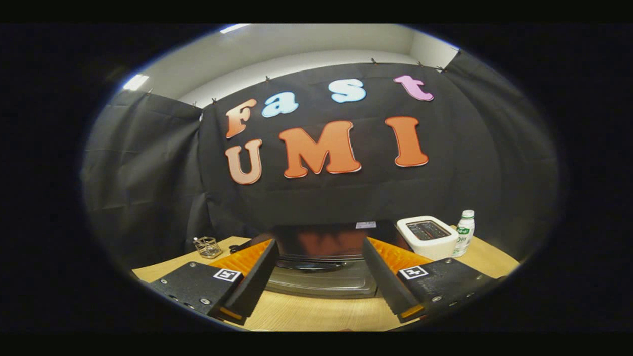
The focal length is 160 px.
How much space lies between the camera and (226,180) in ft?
3.238

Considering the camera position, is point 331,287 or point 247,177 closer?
point 331,287

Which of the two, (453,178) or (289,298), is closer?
(289,298)

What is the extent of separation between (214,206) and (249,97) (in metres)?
0.910

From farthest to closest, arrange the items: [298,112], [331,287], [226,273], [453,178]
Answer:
[298,112], [453,178], [331,287], [226,273]

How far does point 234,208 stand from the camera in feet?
3.216

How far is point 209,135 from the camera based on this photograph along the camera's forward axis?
1.009 metres

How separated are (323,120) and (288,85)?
36.7 centimetres

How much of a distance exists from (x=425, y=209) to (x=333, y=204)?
0.464 m

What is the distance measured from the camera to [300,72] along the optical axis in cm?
81.7

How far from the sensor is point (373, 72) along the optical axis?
0.701m

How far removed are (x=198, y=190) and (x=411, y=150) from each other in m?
1.376

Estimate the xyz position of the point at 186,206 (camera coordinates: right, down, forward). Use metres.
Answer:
(-0.918, 0.214, 0.878)

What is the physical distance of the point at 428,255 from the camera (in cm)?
25.1

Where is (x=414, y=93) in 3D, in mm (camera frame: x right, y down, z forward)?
(512, -524, 648)

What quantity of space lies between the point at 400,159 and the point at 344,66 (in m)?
0.693

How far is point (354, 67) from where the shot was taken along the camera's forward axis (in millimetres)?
729

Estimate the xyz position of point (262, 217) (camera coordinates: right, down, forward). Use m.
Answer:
(-0.320, 0.264, 0.914)

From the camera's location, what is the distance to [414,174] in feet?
2.207

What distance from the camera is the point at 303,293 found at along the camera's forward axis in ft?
0.920

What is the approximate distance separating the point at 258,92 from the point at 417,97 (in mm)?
952

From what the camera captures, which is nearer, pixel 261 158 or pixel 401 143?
pixel 401 143

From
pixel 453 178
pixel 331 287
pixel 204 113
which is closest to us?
pixel 331 287
